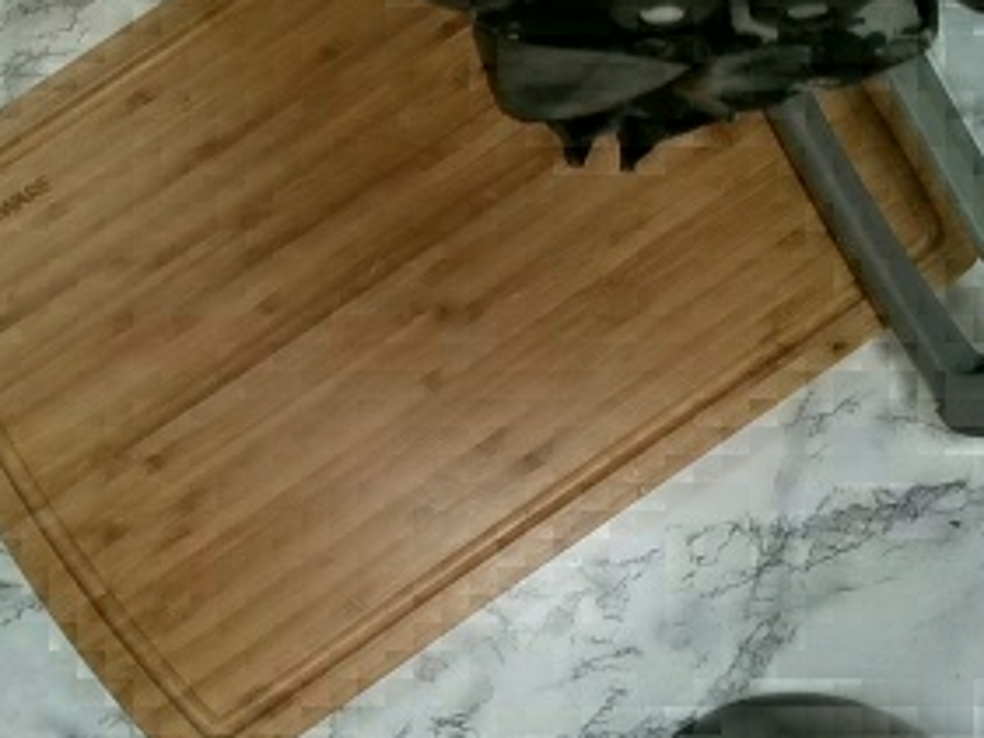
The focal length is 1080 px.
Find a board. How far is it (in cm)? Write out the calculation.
Position in the image: (358, 379)
Edges: (158, 7), (540, 559)
Apparent span = sqrt((540 - 158)**2 + (559 - 7)**2) = 671 px
Actual span ~ 28.9 cm
Distance from the camera = focal length * actual span / apparent span = 1080 * 28.9 / 671 = 46.5 cm
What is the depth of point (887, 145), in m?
0.454
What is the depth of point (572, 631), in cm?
45.3
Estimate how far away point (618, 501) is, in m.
0.440
